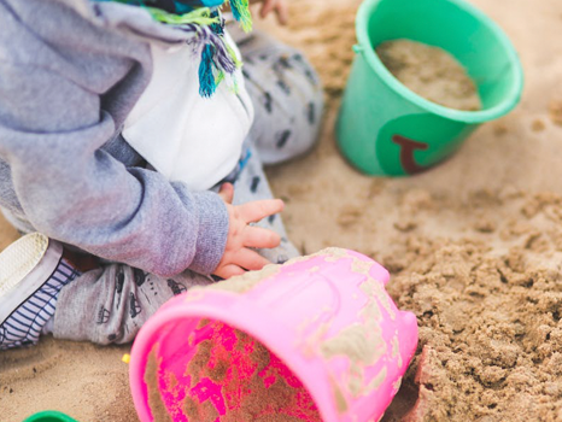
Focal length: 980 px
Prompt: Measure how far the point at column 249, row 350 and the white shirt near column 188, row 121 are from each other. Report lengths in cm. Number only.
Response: 23.3

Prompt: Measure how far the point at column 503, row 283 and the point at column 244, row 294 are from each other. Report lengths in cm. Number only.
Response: 33.9

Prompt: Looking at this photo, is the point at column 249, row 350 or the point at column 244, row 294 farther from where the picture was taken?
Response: point at column 249, row 350

